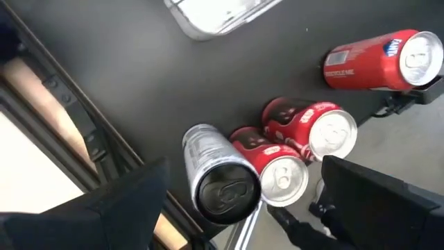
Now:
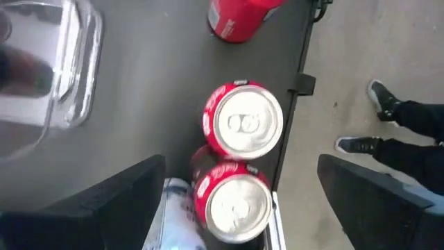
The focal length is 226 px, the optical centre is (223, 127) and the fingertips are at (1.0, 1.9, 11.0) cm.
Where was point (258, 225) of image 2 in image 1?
[290, 199]
